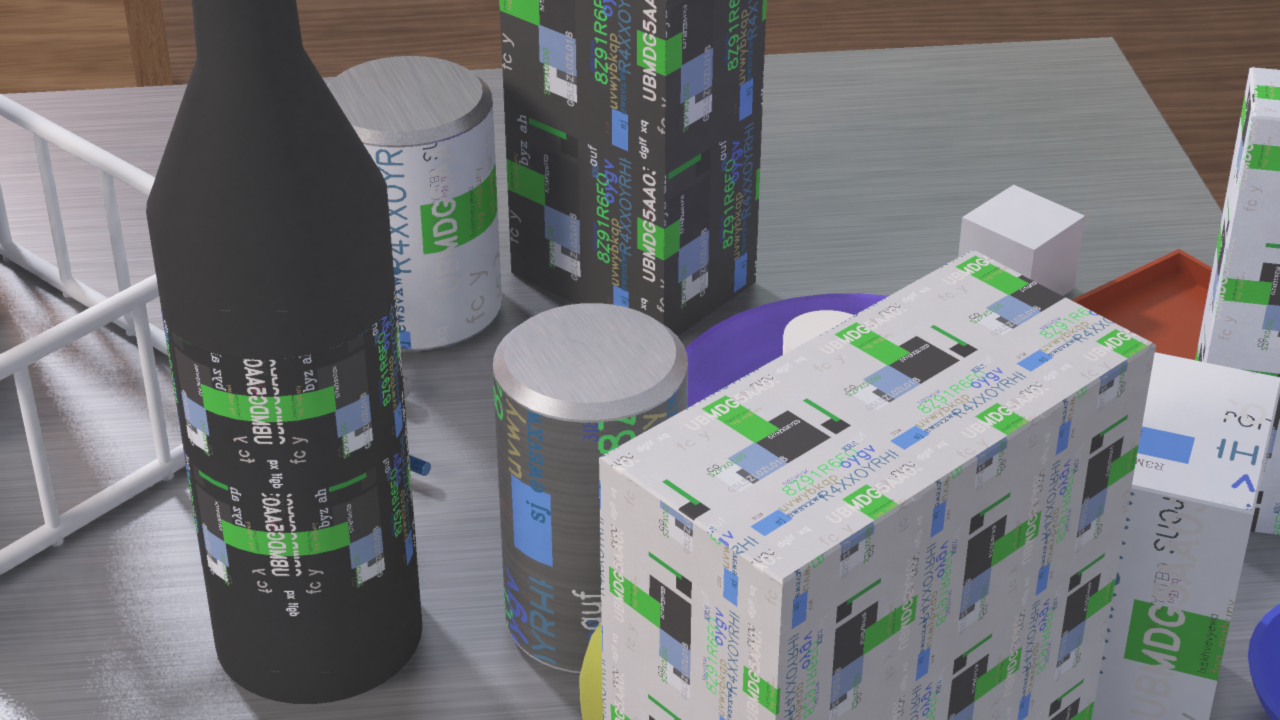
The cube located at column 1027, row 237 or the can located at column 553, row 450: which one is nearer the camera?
The can
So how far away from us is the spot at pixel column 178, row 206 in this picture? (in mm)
650 mm
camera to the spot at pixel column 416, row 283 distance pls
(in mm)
903 mm
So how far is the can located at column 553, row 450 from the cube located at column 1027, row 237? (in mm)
313 mm
